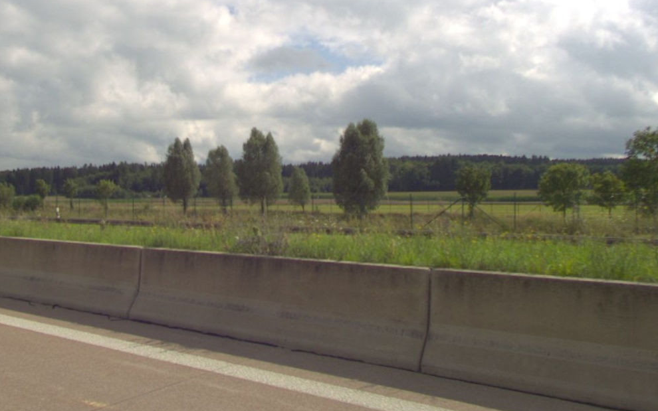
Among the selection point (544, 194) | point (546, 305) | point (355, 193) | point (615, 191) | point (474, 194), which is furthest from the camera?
point (355, 193)

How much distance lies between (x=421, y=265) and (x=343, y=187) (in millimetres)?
73190

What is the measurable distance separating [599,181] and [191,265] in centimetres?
5630

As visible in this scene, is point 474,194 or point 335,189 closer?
point 474,194

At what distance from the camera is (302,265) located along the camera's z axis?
20.8ft

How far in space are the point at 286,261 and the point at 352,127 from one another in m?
75.7

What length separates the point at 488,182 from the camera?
244ft

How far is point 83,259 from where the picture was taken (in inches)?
316

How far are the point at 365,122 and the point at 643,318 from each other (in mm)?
76490

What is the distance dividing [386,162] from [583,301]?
75.7 meters

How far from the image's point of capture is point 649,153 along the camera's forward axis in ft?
163

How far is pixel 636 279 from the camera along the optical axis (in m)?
5.23

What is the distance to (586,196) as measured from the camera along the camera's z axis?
6276cm

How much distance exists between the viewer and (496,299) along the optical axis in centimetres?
543

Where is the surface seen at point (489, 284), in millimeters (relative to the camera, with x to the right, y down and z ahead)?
(1207, 592, 5507)

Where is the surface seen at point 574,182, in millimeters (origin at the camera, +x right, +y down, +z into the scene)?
(20762, -2057, 62567)

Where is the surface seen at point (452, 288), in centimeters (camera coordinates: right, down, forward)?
(95, 64, 563)

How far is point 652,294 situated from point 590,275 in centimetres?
50

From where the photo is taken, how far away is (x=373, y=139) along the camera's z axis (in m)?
80.2

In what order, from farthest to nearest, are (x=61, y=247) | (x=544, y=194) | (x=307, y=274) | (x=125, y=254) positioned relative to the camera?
(x=544, y=194)
(x=61, y=247)
(x=125, y=254)
(x=307, y=274)

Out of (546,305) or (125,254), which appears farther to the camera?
(125,254)

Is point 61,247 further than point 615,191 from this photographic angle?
No

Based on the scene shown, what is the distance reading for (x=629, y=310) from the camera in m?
5.04
